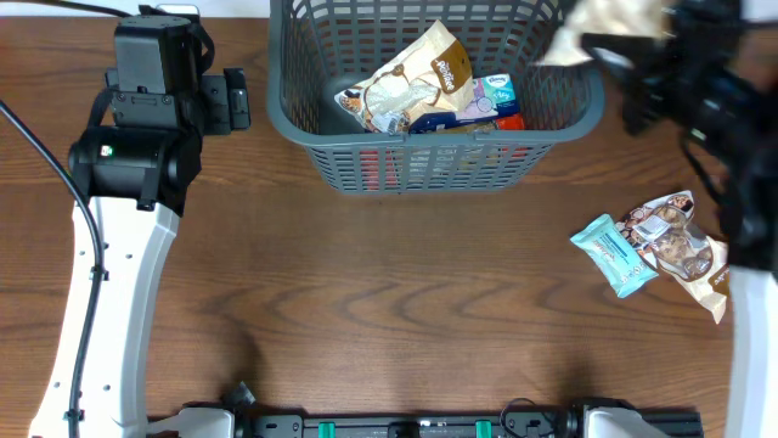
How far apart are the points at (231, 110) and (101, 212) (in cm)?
23.9
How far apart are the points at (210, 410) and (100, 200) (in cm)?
36.4
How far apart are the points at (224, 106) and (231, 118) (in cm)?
2.9
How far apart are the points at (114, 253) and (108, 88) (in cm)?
25.2
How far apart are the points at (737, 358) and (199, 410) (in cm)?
57.1
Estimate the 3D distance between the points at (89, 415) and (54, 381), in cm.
3.6
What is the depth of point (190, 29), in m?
0.47
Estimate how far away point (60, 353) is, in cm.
38.7
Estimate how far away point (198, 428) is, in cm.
58.3
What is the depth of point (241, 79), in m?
0.61
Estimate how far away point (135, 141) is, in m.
0.42
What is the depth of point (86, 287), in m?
0.40
